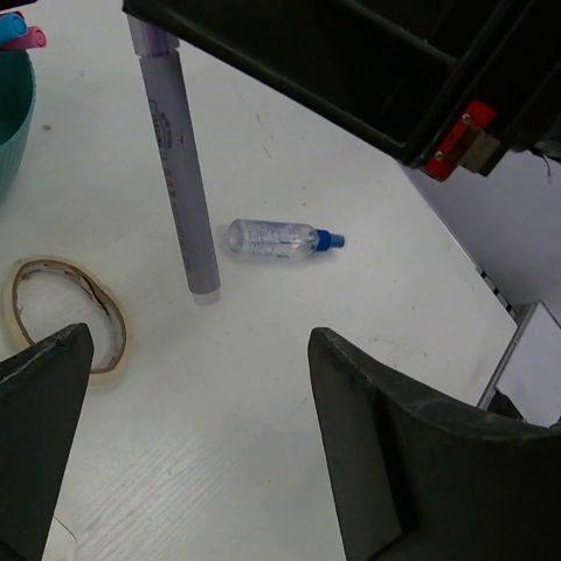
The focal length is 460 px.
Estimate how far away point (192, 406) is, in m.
0.362
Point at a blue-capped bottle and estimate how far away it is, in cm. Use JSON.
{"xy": [278, 240], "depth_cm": 43.2}
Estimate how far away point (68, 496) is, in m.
0.301
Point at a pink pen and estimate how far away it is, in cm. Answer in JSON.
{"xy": [34, 40], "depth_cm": 27.2}
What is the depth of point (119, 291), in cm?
36.7
